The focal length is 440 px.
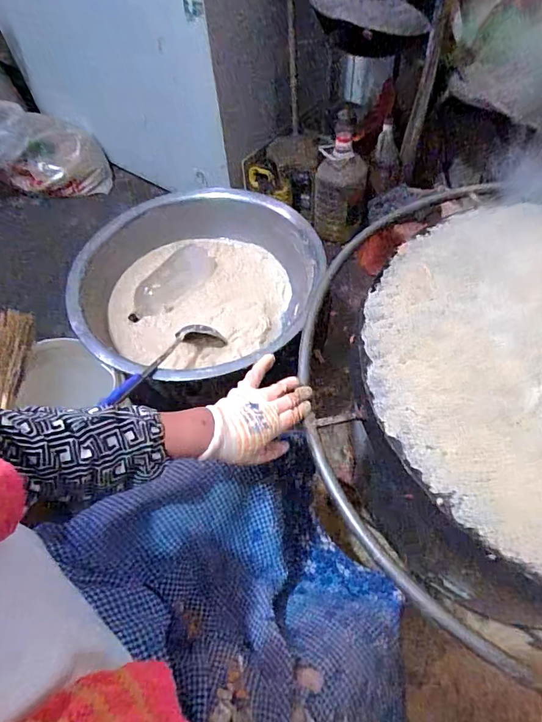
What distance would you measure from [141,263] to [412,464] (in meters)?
0.80

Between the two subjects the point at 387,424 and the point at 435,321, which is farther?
the point at 435,321

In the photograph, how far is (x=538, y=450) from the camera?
1.730 ft

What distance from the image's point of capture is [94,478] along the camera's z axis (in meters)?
0.45

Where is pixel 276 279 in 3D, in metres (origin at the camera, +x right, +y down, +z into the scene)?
(0.012, -0.196, 1.056)

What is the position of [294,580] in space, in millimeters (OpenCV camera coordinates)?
(34, 321, 642)

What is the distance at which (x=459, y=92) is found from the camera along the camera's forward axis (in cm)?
110.7

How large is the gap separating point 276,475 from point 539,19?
3.741 feet

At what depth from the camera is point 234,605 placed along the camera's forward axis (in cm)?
53.4

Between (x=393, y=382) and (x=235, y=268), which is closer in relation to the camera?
(x=393, y=382)

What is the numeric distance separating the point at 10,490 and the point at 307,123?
1.55m

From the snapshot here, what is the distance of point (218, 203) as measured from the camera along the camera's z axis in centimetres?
107.6

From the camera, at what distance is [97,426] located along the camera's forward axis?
45.0cm

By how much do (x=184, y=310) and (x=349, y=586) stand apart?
656 millimetres

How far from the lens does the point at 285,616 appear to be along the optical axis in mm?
560

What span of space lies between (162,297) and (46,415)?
60.4 centimetres

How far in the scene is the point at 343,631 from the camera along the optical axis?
1.763ft

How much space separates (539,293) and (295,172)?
0.92 metres

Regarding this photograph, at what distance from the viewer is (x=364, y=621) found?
55.6cm

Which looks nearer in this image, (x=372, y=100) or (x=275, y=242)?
(x=275, y=242)

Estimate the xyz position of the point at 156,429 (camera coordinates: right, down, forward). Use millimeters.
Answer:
(-126, 75, 482)

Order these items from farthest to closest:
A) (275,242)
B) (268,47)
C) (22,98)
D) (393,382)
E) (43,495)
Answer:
(22,98) > (268,47) > (275,242) > (393,382) > (43,495)

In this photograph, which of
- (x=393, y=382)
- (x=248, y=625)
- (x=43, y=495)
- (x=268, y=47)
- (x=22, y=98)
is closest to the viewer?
(x=43, y=495)
